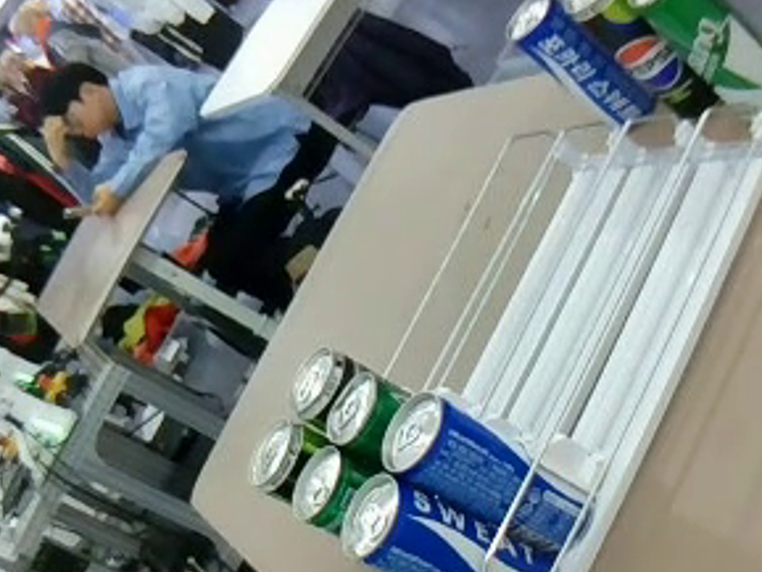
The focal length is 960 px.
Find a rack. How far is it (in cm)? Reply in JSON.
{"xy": [570, 338], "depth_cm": 70.3}
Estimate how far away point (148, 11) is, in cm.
435.3
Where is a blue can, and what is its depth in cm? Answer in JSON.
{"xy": [541, 27], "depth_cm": 71.3}
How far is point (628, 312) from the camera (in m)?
0.666
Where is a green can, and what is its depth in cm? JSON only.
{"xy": [359, 417], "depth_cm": 61.2}
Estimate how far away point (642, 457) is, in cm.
59.4
